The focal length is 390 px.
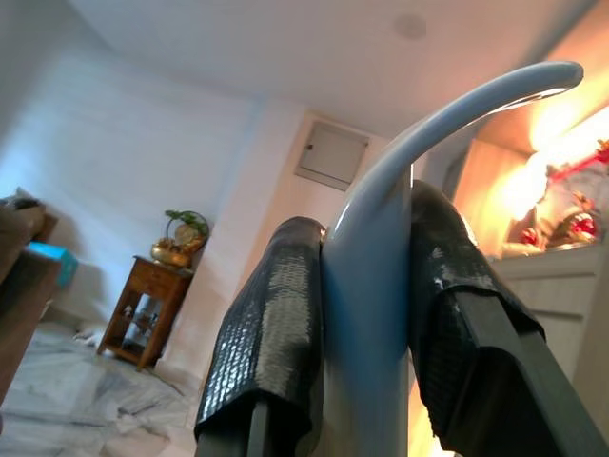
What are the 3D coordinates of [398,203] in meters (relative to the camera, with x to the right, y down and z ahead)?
(0.018, -0.004, 0.076)

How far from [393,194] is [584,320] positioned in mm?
919

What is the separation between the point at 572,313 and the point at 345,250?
946mm

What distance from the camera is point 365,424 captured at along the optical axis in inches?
3.24

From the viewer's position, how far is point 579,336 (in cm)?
77.9

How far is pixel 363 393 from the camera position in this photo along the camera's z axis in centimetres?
8.1

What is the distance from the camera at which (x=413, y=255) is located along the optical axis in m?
0.075

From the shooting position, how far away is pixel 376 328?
78 millimetres

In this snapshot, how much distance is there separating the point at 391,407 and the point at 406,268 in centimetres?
3.1

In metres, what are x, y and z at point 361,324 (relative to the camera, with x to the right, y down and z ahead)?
(0.011, 0.021, 0.078)

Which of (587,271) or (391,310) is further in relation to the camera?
(587,271)

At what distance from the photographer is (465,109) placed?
0.075m

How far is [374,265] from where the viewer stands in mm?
75

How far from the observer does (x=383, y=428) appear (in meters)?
0.083

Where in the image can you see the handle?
(366, 287)
